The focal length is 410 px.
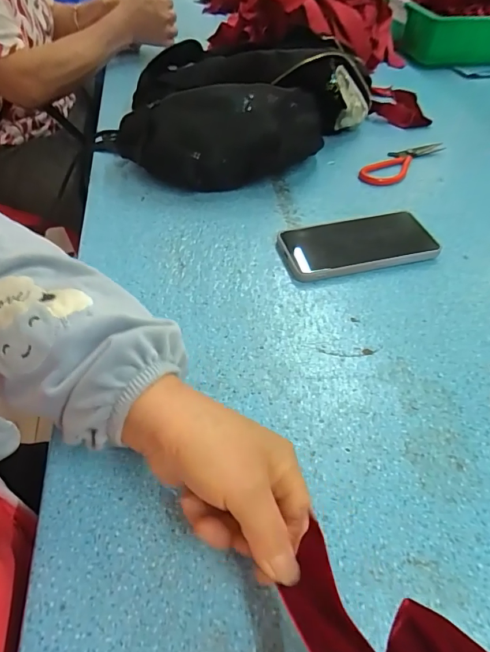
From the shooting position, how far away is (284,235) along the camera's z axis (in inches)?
17.89

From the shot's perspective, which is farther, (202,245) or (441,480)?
(202,245)

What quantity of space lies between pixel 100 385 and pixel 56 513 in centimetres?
11.5

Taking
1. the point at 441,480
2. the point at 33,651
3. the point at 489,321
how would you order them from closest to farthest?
the point at 33,651, the point at 441,480, the point at 489,321

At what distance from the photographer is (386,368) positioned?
354 mm

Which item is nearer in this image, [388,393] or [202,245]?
[388,393]

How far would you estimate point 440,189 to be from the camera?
0.551m

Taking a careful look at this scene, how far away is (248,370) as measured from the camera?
347mm

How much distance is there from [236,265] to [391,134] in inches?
15.38

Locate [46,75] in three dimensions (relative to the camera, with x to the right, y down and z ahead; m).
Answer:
(-0.322, -0.404, 0.671)

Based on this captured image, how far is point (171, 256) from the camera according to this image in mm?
444

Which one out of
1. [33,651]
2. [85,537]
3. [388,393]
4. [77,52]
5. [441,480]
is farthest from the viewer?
[77,52]

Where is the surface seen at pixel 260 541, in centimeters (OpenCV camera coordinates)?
(0.8, 11.3, 21.0)

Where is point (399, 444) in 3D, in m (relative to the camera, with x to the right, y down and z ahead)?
(0.116, 0.089, 0.308)

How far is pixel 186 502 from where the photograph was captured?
233 millimetres

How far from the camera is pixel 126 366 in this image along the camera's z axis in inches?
8.74

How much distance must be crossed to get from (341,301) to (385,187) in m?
0.227

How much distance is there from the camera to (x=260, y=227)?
1.571 ft

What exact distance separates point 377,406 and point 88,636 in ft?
0.814

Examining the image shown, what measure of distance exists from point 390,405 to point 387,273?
0.528 feet

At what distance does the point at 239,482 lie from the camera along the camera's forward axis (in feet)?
0.670

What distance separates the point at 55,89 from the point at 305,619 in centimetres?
83.8

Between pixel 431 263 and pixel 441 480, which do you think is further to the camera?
pixel 431 263
